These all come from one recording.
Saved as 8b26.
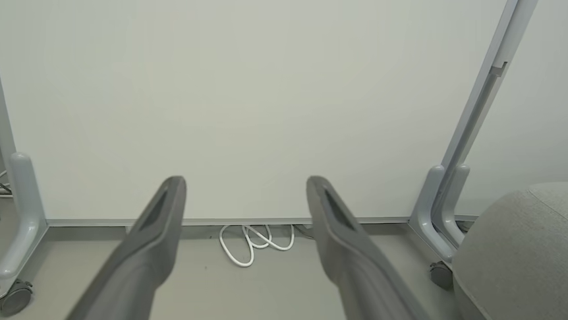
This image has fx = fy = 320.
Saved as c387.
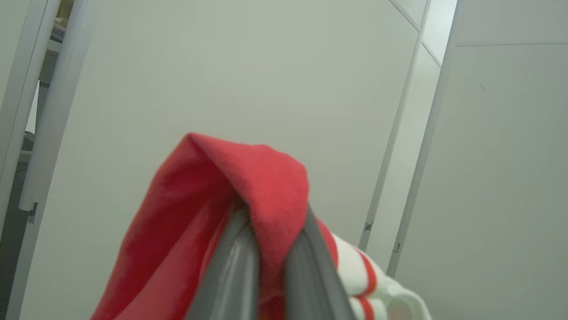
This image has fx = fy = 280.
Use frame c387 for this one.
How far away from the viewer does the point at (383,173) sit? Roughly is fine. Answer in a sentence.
From the lens, the point at (383,173) is about 111cm away.

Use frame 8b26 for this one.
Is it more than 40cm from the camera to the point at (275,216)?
Yes.

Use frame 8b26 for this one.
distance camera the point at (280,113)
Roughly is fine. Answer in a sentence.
The camera sees the point at (280,113) at a depth of 68cm.

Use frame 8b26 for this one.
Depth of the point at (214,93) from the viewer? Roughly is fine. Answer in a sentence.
From where the picture was taken, the point at (214,93) is about 63cm away.

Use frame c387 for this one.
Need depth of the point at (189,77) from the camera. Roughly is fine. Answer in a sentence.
The z-distance from the camera to the point at (189,77) is 55cm.

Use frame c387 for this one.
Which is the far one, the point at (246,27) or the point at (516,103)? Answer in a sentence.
In terms of distance to the camera, between the point at (246,27) and the point at (516,103) the larger belongs to the point at (516,103).

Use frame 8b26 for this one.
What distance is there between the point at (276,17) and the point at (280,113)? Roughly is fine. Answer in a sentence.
As the crow flies, the point at (276,17) to the point at (280,113) is 19cm.

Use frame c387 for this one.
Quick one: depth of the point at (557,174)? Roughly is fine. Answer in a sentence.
The point at (557,174) is at a depth of 72cm.

